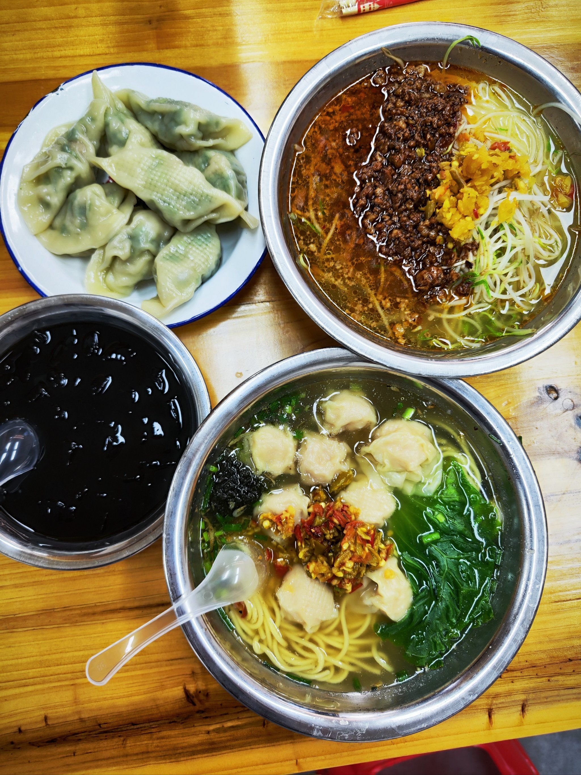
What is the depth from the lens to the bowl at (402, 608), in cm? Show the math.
Edges: (348, 351), (351, 742)
Physical size across the view ≈ 26.6 cm
Size in the image = √((351 − 348)² + (742 − 351)²) = 391 px
Focal length ≈ 540 px
Distance from the camera = focal length × physical size ÷ size in the image = 540 × 26.6 ÷ 391 = 36.7 cm
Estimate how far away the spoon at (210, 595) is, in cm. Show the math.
Edges: (95, 685), (250, 555)
Physical size across the view ≈ 12.2 cm
Size in the image = √((250 − 95)² + (685 − 555)²) = 202 px
Distance from the camera = focal length × physical size ÷ size in the image = 540 × 12.2 ÷ 202 = 32.6 cm
